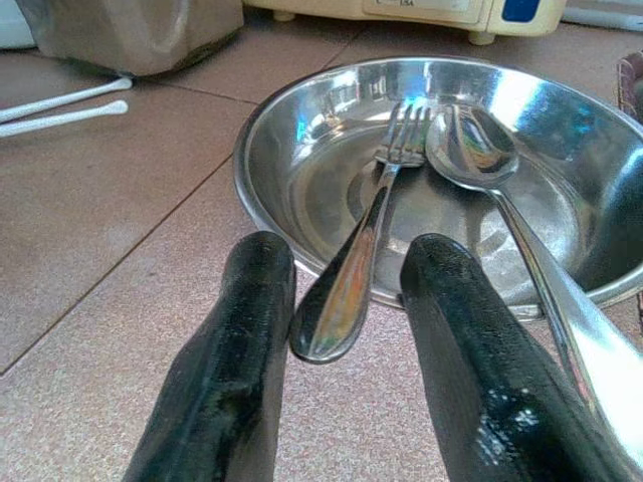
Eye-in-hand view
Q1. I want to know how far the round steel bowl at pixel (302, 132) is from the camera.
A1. 198 millimetres

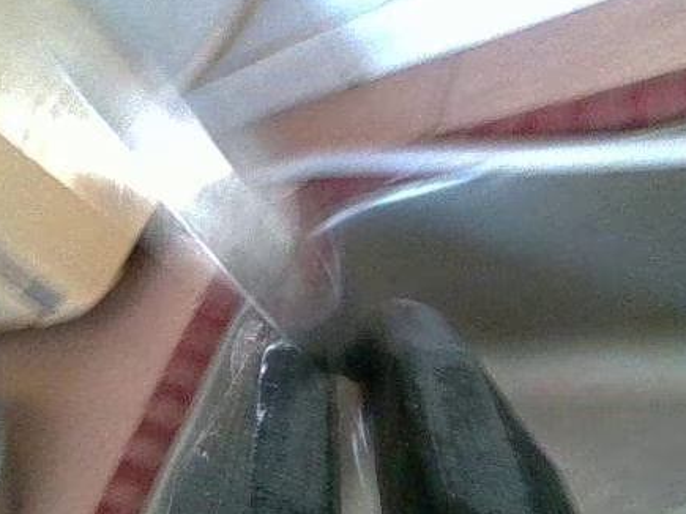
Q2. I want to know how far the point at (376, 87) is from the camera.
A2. 346 millimetres

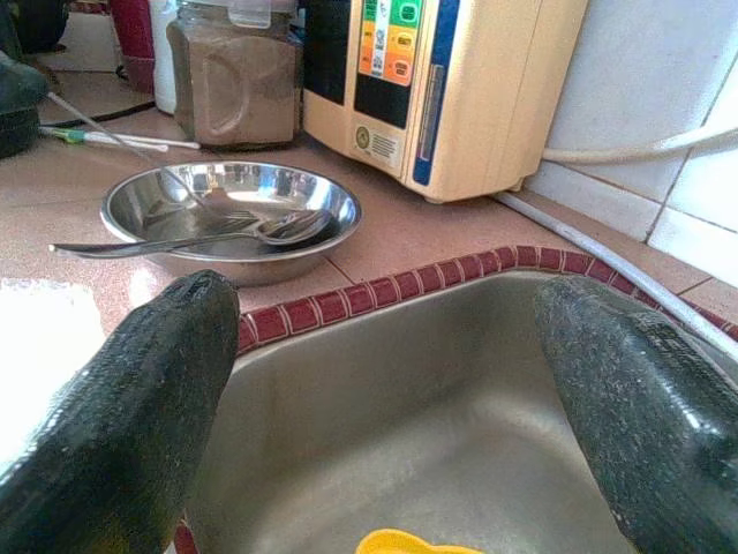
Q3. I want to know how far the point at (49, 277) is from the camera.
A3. 266 millimetres

